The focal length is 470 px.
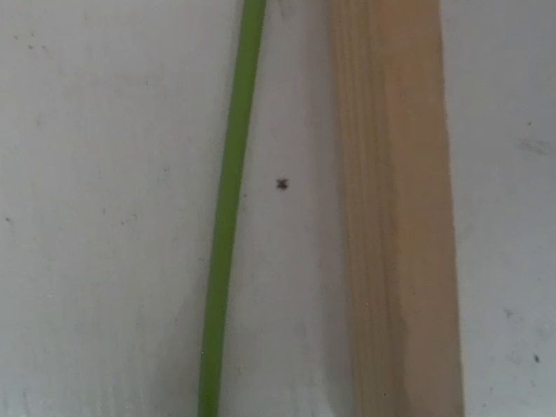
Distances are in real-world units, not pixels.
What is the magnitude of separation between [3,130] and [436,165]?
0.295 ft

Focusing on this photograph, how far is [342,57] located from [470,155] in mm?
38

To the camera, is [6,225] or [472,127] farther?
[472,127]

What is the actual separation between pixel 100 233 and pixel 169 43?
44mm

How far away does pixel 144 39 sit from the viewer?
10.1 centimetres

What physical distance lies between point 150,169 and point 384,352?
2.36 inches

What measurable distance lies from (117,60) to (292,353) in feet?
0.247

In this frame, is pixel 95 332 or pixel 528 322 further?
pixel 528 322

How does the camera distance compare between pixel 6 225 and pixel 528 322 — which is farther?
pixel 528 322

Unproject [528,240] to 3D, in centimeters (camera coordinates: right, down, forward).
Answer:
(5.5, 0.6, 12.9)

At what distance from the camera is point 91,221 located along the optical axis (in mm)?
102

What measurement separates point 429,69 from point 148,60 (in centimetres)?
5.6

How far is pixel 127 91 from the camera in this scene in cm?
10.1

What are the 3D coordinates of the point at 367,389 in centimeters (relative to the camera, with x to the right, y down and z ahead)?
(1.8, 3.7, 11.4)

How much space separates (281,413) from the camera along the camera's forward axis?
0.119 m

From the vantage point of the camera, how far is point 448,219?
0.327 ft

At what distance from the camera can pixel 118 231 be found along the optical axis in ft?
0.341

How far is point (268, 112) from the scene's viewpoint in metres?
0.110

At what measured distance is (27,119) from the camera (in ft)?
0.314

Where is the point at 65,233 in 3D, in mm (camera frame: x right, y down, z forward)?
(-49, 6, 101)

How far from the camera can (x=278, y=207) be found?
0.372ft
